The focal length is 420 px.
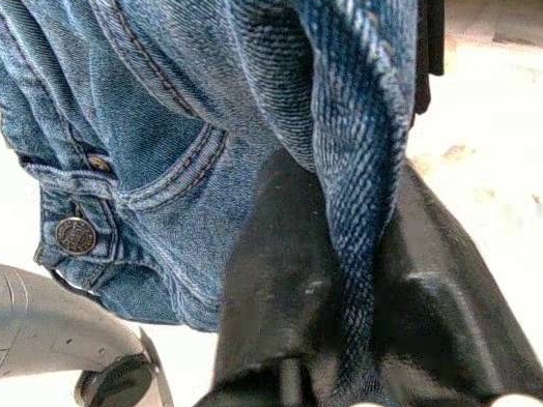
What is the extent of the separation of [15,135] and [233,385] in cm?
14.8

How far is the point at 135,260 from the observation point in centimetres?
19.3

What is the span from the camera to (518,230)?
0.851 meters

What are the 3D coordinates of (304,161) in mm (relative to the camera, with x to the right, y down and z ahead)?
(5, -7, 67)

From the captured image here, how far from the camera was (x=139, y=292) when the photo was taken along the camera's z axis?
21.2 centimetres

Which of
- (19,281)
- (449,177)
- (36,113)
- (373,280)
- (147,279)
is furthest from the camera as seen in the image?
(449,177)

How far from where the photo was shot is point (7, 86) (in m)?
0.154

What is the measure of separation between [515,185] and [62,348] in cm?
92.5

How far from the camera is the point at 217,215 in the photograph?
0.416 ft

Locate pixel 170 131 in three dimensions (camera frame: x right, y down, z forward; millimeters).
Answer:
(-29, -21, 122)

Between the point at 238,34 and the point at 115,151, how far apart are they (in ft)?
0.281

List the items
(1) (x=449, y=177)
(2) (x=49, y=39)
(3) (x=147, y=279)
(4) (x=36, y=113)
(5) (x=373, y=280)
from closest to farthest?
(5) (x=373, y=280)
(2) (x=49, y=39)
(4) (x=36, y=113)
(3) (x=147, y=279)
(1) (x=449, y=177)

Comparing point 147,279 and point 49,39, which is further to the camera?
point 147,279

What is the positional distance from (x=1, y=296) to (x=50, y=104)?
0.757 feet

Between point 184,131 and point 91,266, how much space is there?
117 mm

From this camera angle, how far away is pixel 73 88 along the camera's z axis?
13.2 centimetres

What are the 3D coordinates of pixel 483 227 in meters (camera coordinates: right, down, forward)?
(0.455, 0.051, 0.873)

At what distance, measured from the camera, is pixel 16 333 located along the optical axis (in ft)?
1.085

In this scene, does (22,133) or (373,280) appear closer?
(373,280)

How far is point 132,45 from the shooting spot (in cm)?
8.0

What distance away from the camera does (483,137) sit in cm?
102.2

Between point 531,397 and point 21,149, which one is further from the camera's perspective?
point 21,149

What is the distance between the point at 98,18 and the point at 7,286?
1.014 ft
